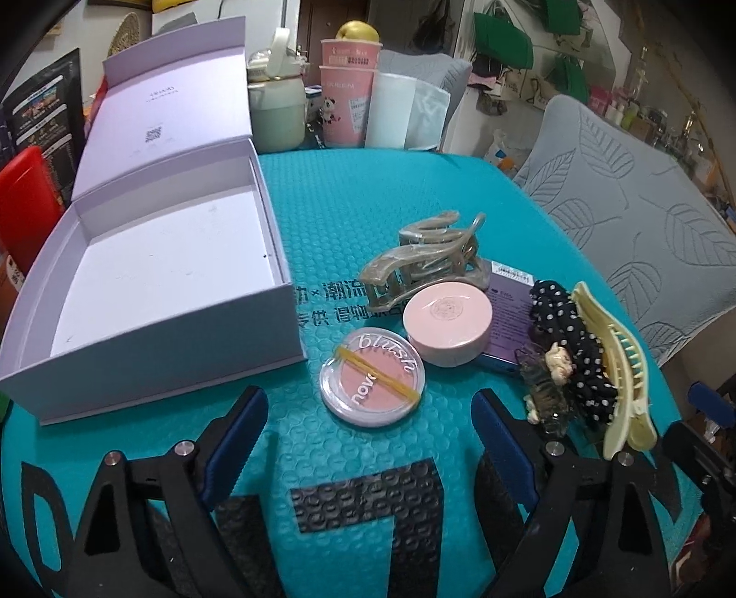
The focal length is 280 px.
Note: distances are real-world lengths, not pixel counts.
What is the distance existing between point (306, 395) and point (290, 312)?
0.047 m

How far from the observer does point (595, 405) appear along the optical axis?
0.340 ft

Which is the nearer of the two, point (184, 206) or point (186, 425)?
point (186, 425)

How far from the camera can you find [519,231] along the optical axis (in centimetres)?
26.2

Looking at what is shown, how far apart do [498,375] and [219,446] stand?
0.154 meters

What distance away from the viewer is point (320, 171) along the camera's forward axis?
0.290 meters

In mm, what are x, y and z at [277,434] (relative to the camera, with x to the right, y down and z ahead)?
(-44, 60, 124)

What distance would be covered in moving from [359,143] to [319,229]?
23.8cm

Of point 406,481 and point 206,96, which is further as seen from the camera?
point 206,96

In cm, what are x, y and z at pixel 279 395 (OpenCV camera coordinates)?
(-4.5, 4.4, 13.7)

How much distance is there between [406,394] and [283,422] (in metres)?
0.063

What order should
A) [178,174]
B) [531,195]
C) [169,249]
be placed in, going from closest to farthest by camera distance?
1. [169,249]
2. [178,174]
3. [531,195]

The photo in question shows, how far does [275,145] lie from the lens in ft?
1.067

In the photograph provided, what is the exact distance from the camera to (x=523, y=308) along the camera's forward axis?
17.4 centimetres

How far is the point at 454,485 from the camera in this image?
11.5 centimetres

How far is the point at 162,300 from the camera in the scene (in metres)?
0.163

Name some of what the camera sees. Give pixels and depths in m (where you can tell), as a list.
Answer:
- purple card (506, 322): 0.164 m
- black polka-dot hair accessory (571, 331): 0.126 m
- pink round compact (449, 322): 0.143 m
- teal bubble-textured table mat (377, 193): 0.270 m
- clear-lidded blush compact (373, 380)
- lavender gift box (152, 276): 0.174 m

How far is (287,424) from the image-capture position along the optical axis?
0.128m
